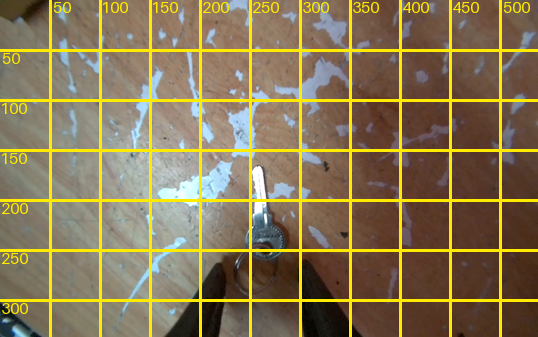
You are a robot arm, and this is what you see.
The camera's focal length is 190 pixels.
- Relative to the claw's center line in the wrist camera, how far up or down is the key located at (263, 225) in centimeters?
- 2 centimetres up
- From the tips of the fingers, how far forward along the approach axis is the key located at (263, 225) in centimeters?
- 1 centimetre
